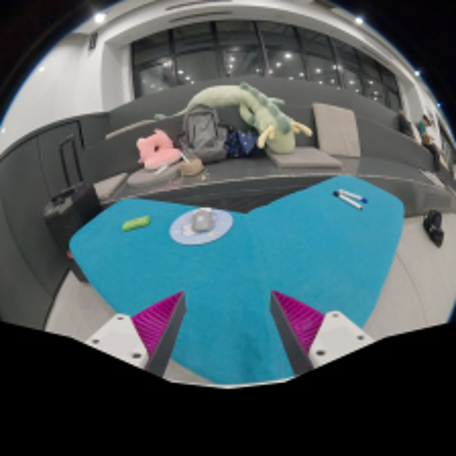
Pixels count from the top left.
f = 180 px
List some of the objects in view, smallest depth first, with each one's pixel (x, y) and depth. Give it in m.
- light blue plate: [222, 224], 0.548 m
- green cylindrical object: [139, 222], 0.589 m
- green dragon plush toy: [275, 129], 0.957 m
- beige cushion: [141, 178], 1.042 m
- beige cushion: [104, 188], 1.042 m
- beige cushion: [302, 155], 1.062 m
- gray backpack: [202, 137], 1.107 m
- beige cushion: [336, 127], 1.119 m
- dark blue bag: [239, 143], 1.156 m
- pink plush toy: [157, 151], 1.203 m

